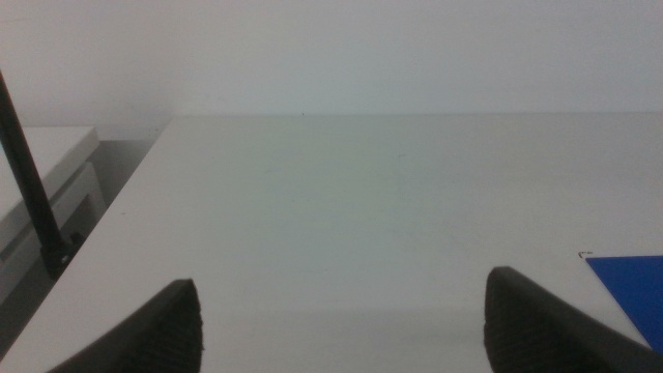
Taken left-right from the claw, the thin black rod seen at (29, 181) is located 25.6 cm left.
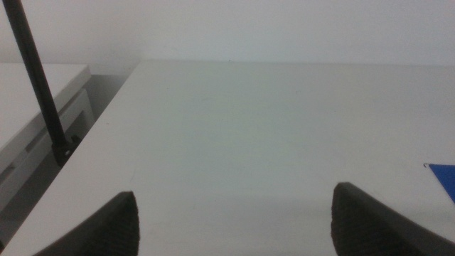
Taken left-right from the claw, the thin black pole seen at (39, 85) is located 22.8 cm left.
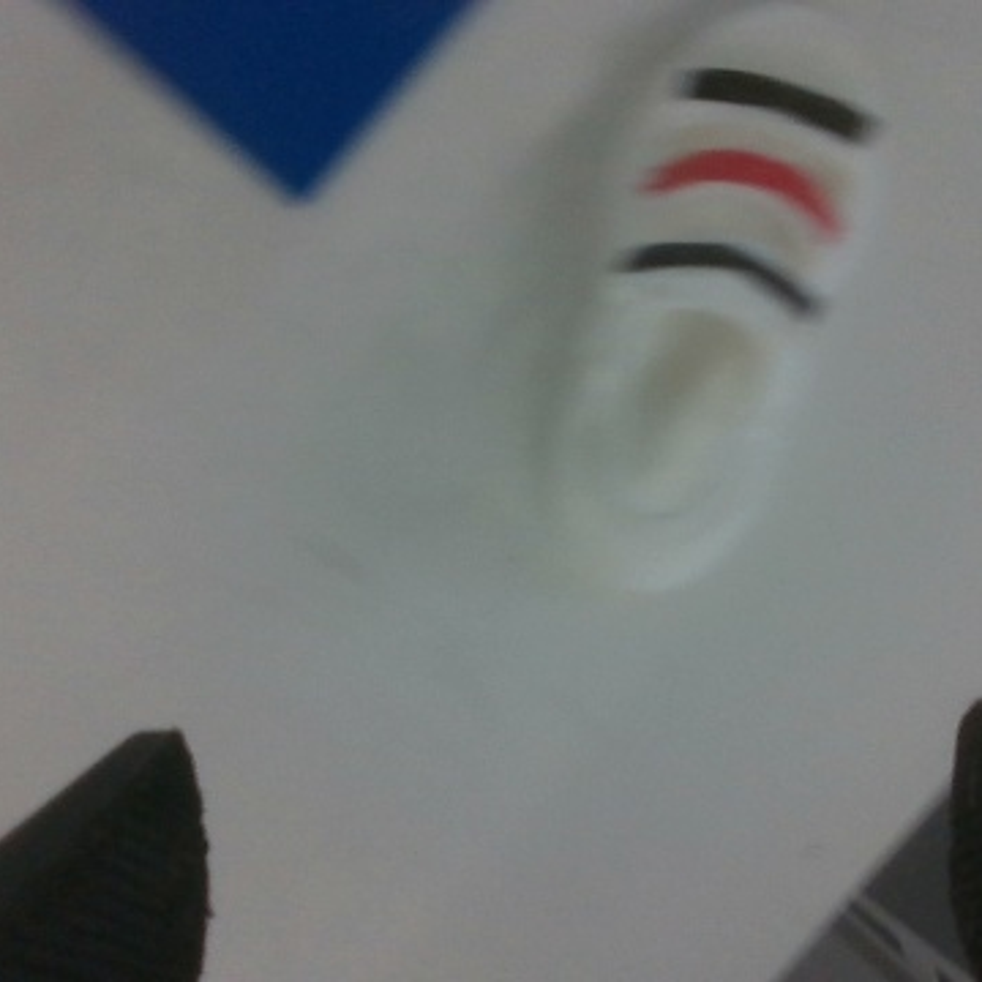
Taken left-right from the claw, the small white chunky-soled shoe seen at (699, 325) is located 2.6 cm right.
